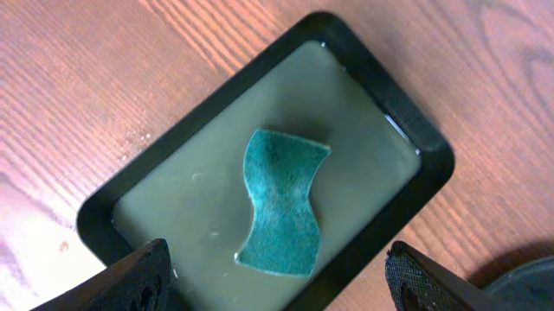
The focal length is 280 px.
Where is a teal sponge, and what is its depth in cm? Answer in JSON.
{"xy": [281, 203], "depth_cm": 23.2}
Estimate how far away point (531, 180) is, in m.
0.298
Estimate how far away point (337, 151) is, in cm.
26.9
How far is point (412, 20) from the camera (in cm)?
29.1
